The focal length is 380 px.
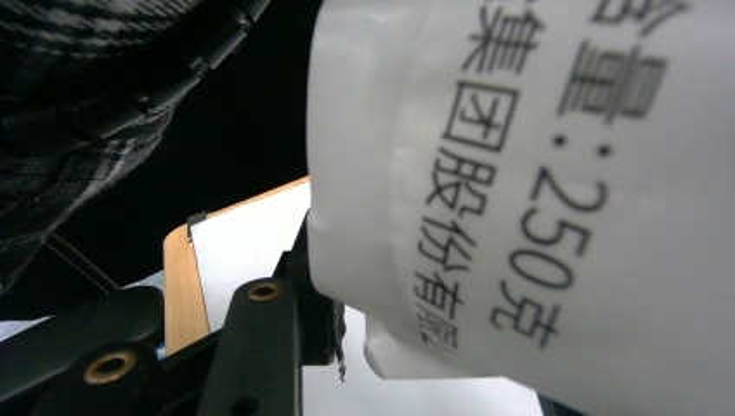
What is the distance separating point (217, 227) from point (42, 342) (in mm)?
179

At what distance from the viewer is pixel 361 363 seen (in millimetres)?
215

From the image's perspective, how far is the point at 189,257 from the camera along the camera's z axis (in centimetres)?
36.2

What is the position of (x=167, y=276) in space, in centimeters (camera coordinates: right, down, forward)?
(-18.9, 6.4, 35.6)

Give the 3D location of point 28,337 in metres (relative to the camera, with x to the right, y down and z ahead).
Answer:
(-0.307, 0.117, 0.340)

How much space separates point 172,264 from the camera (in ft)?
1.209

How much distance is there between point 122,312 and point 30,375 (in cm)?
7.5

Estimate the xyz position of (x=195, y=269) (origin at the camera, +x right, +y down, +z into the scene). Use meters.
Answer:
(-0.156, 0.055, 0.343)

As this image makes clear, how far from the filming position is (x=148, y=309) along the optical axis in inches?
14.13

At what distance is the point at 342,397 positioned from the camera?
19.9cm

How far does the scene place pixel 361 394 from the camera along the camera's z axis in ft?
0.653

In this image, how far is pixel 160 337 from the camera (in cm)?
34.0

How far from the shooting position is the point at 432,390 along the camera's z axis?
0.194 metres

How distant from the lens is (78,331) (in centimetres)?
34.3

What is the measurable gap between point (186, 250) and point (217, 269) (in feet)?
0.240
